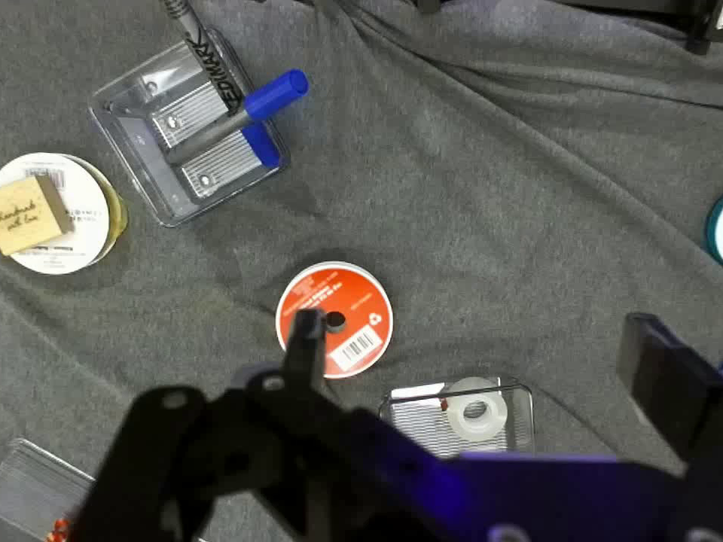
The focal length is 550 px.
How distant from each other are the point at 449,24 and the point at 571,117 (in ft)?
0.436

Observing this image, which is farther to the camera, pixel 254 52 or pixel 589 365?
pixel 589 365

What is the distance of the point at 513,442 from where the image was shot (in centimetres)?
51.7

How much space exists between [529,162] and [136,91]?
327 mm

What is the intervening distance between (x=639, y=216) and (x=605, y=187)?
0.135 feet

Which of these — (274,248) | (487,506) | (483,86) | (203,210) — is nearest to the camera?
(487,506)

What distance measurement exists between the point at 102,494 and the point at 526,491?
0.219 ft

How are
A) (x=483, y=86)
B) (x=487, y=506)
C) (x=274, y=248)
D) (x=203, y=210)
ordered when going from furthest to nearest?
(x=274, y=248), (x=483, y=86), (x=203, y=210), (x=487, y=506)

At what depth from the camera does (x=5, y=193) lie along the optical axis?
43.9 centimetres

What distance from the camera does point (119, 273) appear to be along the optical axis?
49.6cm

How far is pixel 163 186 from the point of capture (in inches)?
16.51

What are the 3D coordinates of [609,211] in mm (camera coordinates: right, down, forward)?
(221, -53, 487)

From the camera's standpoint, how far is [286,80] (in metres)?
0.328

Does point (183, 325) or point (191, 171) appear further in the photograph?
point (183, 325)

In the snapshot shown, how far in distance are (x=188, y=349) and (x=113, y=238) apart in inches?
4.59

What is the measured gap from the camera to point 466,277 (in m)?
0.501

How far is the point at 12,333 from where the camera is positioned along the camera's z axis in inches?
19.92

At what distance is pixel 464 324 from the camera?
0.509 m

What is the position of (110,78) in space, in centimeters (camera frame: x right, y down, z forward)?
(-20.8, -16.0, 46.6)

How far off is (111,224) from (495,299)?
0.342m

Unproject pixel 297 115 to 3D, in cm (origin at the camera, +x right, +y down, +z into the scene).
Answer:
(-5.5, -13.2, 47.3)

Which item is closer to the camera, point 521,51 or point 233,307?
point 521,51

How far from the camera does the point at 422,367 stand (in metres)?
0.512
